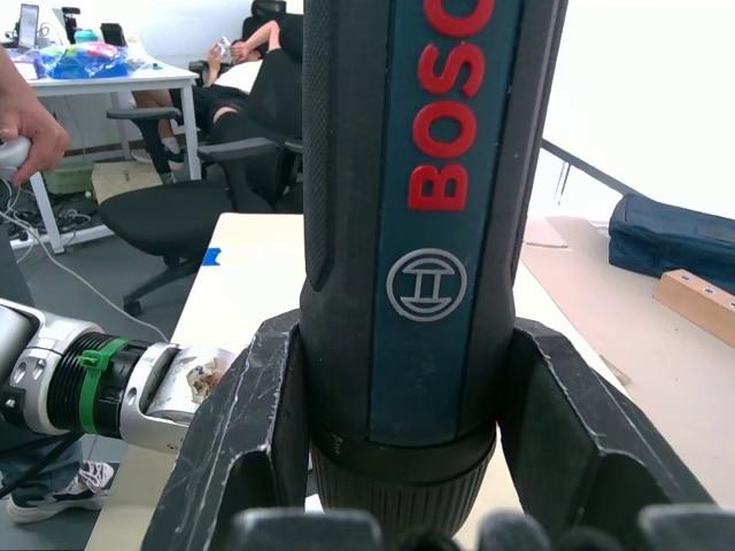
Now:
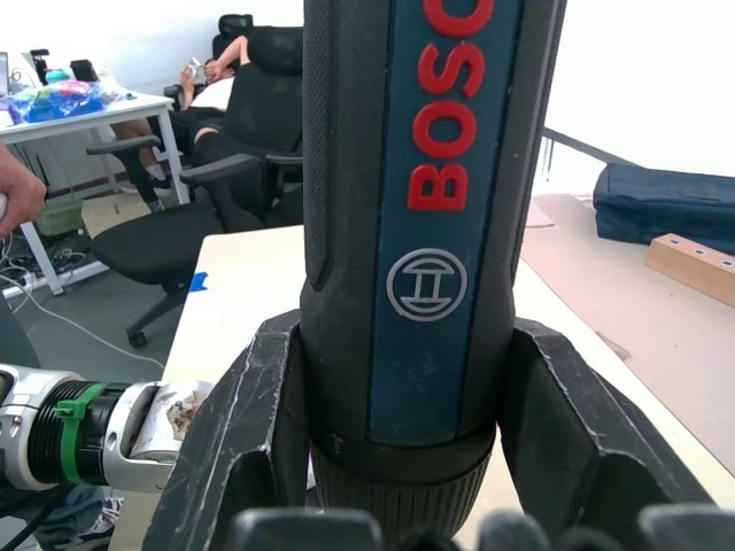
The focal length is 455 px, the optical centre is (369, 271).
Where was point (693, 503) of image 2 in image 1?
on the gripper
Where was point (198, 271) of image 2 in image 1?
[211, 246]
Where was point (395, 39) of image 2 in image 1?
on the gripper
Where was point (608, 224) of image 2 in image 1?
[620, 252]
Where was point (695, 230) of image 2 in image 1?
[706, 269]
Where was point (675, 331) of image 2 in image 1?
[677, 364]
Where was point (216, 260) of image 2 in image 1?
[229, 237]
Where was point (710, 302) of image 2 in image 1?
[714, 341]
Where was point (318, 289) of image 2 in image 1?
on the gripper
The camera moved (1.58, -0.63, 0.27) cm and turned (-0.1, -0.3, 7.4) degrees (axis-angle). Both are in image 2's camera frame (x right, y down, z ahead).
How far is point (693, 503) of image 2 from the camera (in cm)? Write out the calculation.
Match in image 1: it moves with the camera, so can't triangulate
Depth by eye ≈ 5.3 cm
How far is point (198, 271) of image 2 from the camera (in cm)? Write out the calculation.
Match in image 1: (211, 246)
Lens distortion: small
With the camera's turn undone = (211, 246) rotated by (0.1, 0.3, -7.4) degrees = (212, 266)
Parallax in x = 212 - 198 = 14 px
Pixels from centre = 212 - 369 = -157 px
Depth = (focal length * move right - pixels from centre * move ahead) / parallax = (455 * 1.58 - (-157) * 0.27) / 14 = (718.9 - (-42.39)) / 14 = 761.29 / 14 = 54.4 cm
